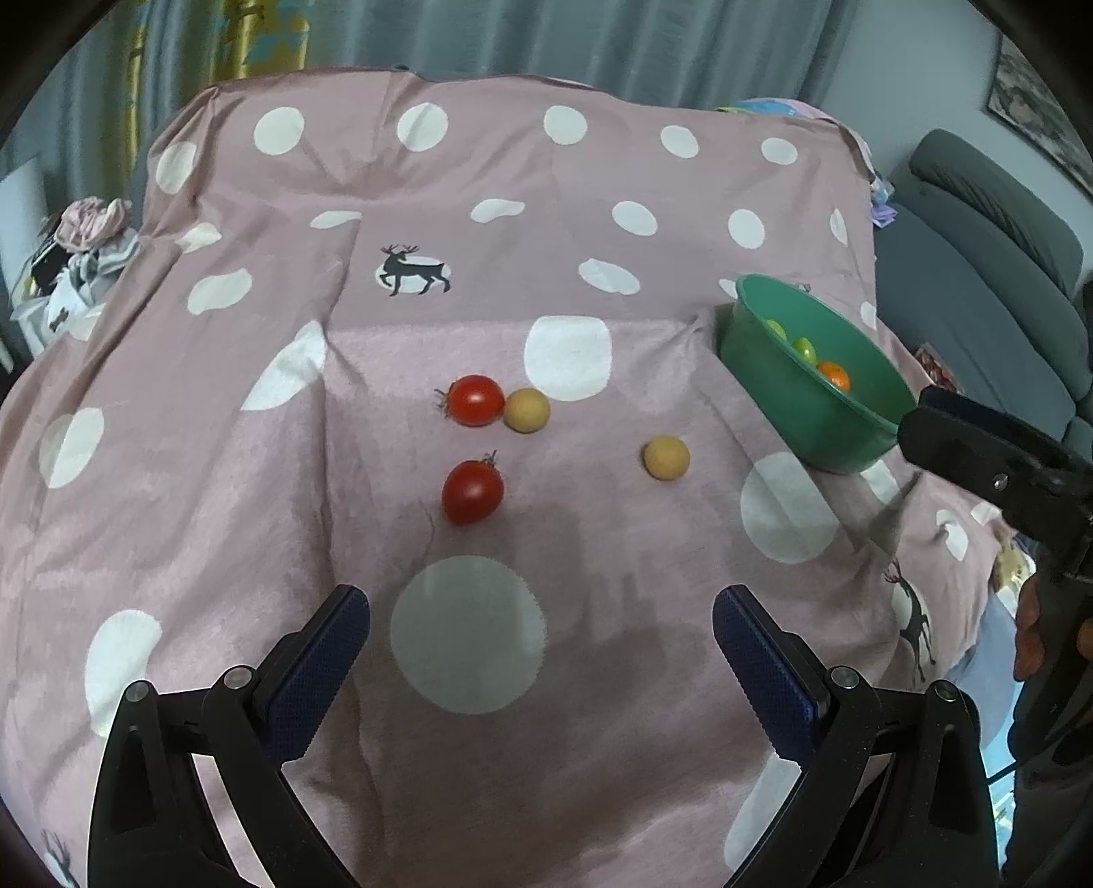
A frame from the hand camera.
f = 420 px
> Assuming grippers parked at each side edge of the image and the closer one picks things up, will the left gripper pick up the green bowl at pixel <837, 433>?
No
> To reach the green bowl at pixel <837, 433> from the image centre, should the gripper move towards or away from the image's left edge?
Away from
